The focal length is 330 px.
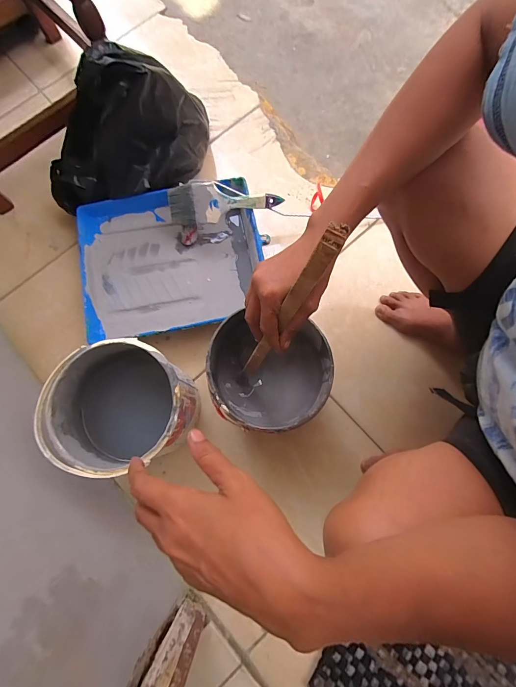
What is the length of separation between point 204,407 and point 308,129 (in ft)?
2.693

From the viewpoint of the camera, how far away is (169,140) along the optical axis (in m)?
0.619

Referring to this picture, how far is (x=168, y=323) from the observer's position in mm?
641

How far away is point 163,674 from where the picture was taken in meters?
0.389

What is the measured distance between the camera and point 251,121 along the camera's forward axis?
0.775 metres

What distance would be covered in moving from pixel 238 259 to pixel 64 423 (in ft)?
1.436

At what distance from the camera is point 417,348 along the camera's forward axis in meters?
0.645

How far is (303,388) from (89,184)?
0.540 m

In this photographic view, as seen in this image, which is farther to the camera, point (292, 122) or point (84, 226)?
point (292, 122)

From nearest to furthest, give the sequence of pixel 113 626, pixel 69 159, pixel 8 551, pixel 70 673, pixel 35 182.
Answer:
pixel 70 673, pixel 8 551, pixel 113 626, pixel 69 159, pixel 35 182

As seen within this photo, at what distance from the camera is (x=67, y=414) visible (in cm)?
49.7

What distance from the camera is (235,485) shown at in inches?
8.56

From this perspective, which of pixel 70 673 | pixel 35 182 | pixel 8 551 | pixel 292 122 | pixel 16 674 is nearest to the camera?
pixel 16 674

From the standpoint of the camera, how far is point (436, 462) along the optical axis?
0.329 m

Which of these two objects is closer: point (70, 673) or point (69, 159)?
point (70, 673)

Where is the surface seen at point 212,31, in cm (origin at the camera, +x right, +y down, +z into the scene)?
(-14.0, -95.8, 100.8)

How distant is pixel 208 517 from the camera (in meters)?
0.203

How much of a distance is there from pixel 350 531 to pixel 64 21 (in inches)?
41.67

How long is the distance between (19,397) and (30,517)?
25.6 centimetres

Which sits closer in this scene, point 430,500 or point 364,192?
point 430,500

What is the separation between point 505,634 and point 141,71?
2.427 feet

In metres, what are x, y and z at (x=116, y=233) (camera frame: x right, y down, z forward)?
(-0.290, -0.225, 0.677)

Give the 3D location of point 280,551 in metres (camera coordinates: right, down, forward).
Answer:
(0.012, 0.115, 0.182)
